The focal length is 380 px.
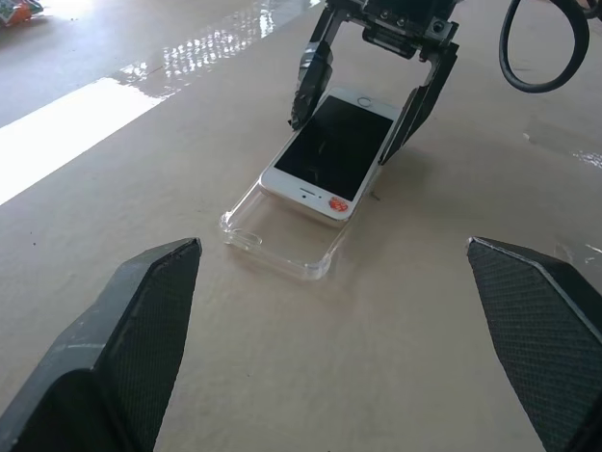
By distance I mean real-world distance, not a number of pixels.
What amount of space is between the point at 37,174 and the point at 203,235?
0.345 ft

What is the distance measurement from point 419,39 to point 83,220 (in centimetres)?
21.0

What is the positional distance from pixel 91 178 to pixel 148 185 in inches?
1.26

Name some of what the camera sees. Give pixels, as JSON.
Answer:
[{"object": "clear plastic phone case", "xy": [280, 241]}]

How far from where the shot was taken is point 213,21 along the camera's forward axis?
0.365 metres

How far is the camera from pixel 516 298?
80mm

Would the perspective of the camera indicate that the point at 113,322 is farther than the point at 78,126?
No

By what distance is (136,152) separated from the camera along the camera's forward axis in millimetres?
236

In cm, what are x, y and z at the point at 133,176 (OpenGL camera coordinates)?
(-9.8, 2.9, -22.1)

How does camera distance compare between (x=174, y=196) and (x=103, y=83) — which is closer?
(x=174, y=196)

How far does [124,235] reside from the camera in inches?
7.49

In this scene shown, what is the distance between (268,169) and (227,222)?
42 millimetres

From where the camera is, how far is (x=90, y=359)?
56mm

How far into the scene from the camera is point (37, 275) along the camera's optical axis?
16.8 cm

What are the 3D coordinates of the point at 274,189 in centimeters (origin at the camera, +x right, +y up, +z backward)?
(-1.5, 2.1, -21.5)

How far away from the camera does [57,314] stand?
15.6 centimetres

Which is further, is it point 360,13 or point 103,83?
point 103,83

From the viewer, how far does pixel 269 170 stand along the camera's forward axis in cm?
22.3
